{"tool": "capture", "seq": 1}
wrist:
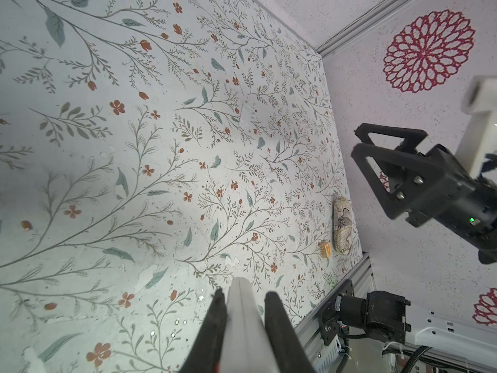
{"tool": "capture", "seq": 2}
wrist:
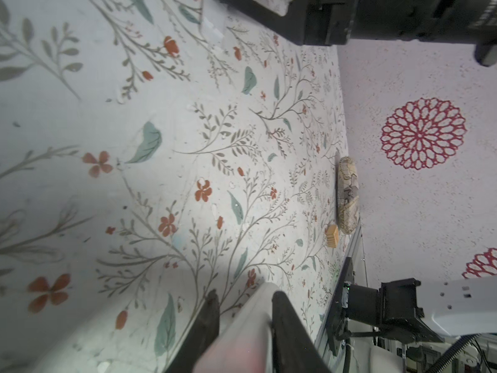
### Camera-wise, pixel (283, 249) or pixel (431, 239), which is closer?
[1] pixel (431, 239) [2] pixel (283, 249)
[2]

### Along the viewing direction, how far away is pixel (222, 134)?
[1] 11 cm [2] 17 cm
[2]

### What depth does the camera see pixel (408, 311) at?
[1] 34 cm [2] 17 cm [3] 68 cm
[1]

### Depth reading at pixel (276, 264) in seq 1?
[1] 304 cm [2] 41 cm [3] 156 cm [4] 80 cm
[2]

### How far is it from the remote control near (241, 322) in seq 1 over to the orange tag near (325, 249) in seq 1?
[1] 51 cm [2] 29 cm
[1]

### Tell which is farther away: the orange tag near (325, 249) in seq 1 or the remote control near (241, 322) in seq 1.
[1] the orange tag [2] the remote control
[1]

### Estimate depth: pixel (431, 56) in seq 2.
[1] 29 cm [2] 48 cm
[2]

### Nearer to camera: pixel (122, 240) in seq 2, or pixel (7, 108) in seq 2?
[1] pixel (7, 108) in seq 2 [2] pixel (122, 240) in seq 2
[1]

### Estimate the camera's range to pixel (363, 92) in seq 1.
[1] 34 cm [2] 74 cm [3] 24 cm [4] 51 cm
[2]

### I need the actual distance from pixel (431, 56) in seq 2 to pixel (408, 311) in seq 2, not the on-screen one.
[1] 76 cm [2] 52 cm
[2]

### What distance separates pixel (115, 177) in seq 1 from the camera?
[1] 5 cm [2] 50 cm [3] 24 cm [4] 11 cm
[3]

